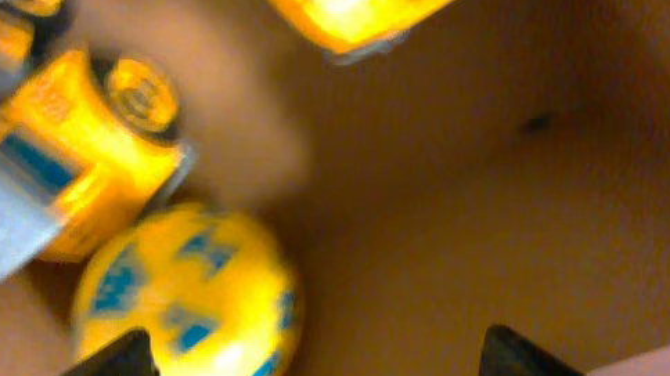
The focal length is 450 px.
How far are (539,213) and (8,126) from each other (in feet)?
0.46

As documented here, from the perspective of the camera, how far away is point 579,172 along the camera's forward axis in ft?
0.45

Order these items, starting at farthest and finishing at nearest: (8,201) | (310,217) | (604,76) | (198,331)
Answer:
(310,217) → (604,76) → (198,331) → (8,201)

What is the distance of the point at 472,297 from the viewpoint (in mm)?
127

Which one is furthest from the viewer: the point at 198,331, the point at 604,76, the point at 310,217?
the point at 310,217

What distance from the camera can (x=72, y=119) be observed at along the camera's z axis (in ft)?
0.36

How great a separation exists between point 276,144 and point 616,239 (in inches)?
4.24

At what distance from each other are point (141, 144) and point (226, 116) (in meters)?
0.04

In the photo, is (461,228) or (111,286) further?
(461,228)

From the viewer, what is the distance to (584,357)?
0.334ft

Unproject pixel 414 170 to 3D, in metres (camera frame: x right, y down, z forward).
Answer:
(0.029, -0.006, 0.167)

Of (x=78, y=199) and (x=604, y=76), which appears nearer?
(x=78, y=199)

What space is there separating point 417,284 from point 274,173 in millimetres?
66

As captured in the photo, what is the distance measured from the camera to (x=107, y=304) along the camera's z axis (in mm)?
119

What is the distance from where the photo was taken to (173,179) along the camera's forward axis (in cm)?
13.7

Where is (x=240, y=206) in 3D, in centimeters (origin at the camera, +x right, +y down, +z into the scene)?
(-3.8, 0.7, 17.7)

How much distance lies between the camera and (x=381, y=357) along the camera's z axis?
12.8 centimetres

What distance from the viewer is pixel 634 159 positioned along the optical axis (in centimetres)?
12.9

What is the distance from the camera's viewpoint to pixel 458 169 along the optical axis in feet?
0.54

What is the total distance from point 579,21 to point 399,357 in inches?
4.47

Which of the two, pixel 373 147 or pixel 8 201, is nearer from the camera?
pixel 8 201

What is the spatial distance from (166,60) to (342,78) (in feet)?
0.19

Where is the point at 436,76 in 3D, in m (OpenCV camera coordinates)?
(0.033, -0.036, 0.147)
